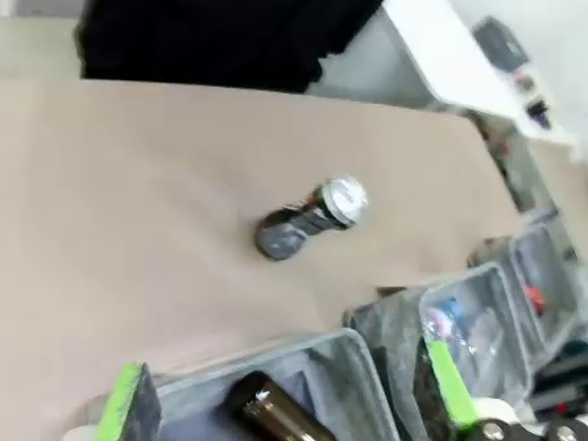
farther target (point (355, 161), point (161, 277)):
point (355, 161)
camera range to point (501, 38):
1.89 m
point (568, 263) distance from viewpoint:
1.77 m
